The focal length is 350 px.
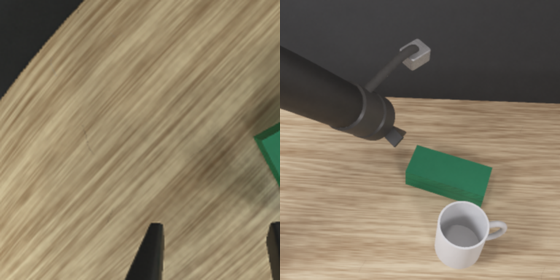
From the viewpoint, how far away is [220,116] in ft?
0.732

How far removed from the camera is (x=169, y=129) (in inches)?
9.11

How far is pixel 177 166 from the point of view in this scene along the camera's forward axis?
0.760 ft

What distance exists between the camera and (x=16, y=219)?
263 millimetres

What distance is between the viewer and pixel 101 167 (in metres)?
0.244

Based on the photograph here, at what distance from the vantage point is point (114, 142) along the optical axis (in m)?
0.240
